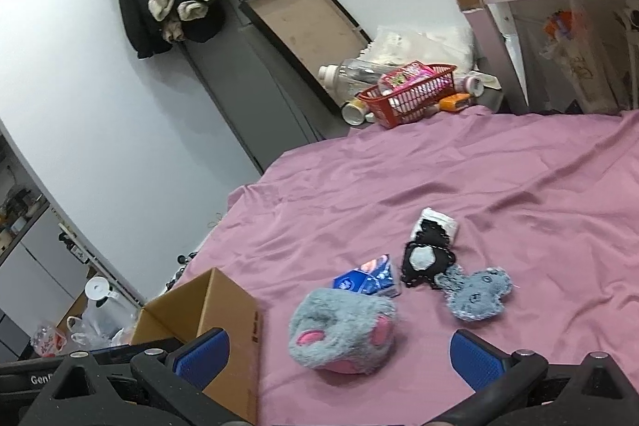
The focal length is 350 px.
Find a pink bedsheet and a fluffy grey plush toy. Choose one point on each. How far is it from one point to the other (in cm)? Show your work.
Pink bedsheet: at (584, 207), depth ≈ 30.6 cm
Fluffy grey plush toy: at (340, 330), depth ≈ 27.8 cm
Offset in the image plane ≈ 28.9 cm
Depth offset = 30.6 - 27.8 = 2.8 cm
Straight-line distance = √(offset in the image plane² + depth offset²) = √(28.9² + 2.8²) = 29.0 cm
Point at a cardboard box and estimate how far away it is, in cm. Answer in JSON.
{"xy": [207, 302], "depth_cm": 35.0}
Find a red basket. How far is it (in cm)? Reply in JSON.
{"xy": [404, 106], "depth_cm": 66.0}
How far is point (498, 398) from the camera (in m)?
0.07
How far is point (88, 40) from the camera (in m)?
1.00
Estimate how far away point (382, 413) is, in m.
0.27
